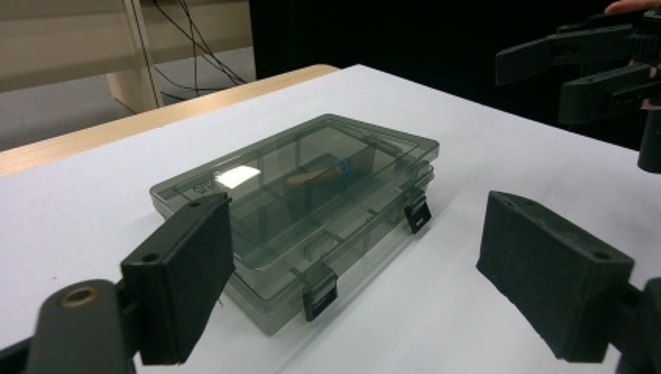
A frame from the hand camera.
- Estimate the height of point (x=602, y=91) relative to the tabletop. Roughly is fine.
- ~15 cm
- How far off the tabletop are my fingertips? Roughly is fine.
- ~13 cm
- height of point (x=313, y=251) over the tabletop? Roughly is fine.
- ~5 cm
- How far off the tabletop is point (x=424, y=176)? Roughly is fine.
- ~4 cm
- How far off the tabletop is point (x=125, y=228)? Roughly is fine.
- ~0 cm
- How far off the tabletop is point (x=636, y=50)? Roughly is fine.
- ~16 cm
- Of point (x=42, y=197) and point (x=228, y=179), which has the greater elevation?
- point (x=228, y=179)
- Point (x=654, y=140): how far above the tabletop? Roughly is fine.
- ~11 cm
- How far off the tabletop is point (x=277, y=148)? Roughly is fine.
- ~3 cm
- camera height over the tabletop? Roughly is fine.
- ~20 cm
